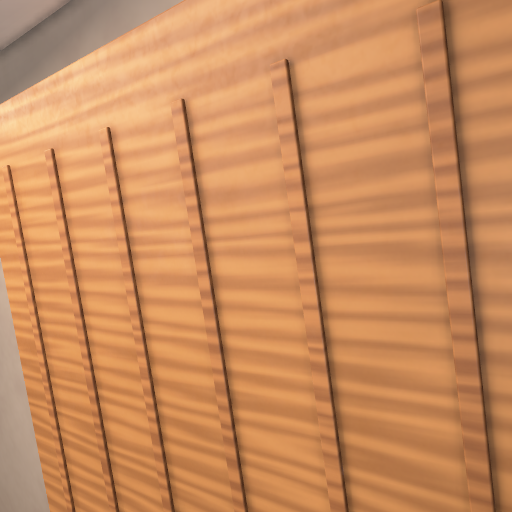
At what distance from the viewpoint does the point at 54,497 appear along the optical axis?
1589 millimetres

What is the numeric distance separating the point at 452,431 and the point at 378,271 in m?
0.268

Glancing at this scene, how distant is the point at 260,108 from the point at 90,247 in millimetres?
633

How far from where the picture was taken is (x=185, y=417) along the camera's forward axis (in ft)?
3.626

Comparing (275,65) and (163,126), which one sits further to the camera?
(163,126)

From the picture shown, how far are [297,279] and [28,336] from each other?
1.067 meters

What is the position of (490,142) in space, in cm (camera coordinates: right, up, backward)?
(31.3, 15.2, -63.0)

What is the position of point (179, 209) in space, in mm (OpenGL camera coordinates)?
(-163, 99, -1007)

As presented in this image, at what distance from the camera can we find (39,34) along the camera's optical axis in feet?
5.410

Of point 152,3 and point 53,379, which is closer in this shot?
point 152,3

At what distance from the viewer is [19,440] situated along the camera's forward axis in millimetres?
2288

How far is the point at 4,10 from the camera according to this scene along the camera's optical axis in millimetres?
1517

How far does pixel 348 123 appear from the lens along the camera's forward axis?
0.746 metres

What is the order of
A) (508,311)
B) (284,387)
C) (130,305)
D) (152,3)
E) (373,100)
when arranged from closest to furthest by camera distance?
(508,311) < (373,100) < (284,387) < (130,305) < (152,3)

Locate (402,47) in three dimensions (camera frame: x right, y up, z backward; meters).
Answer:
(0.211, 0.300, -0.678)

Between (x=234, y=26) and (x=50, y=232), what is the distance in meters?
0.808

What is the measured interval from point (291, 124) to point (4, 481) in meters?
2.598

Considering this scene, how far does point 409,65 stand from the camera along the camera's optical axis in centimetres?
67.7

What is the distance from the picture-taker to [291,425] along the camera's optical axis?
0.915 meters

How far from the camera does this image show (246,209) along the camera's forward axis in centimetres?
89.7

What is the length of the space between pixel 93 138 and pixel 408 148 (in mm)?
778

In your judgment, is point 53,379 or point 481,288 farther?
point 53,379

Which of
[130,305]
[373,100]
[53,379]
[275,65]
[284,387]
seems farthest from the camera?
[53,379]
